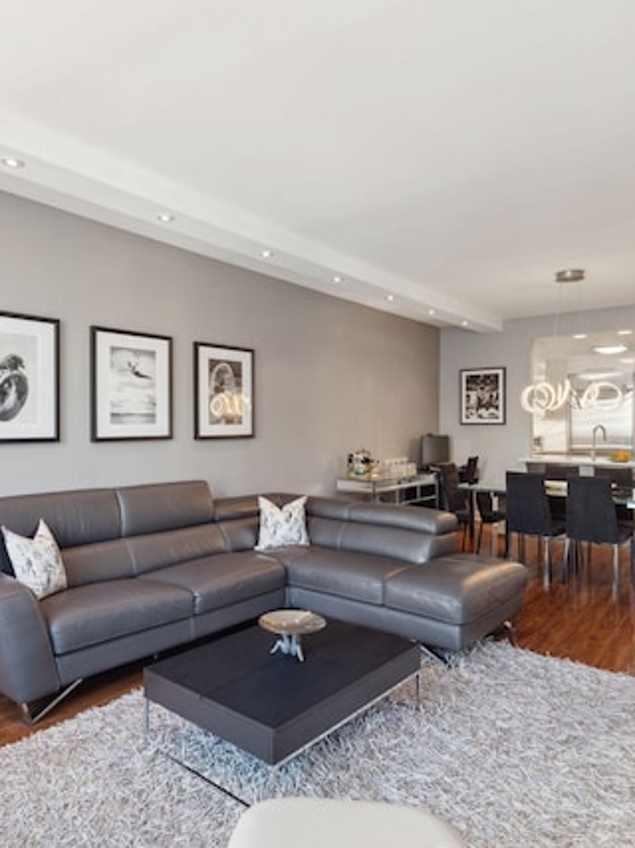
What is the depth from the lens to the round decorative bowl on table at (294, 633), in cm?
263.7
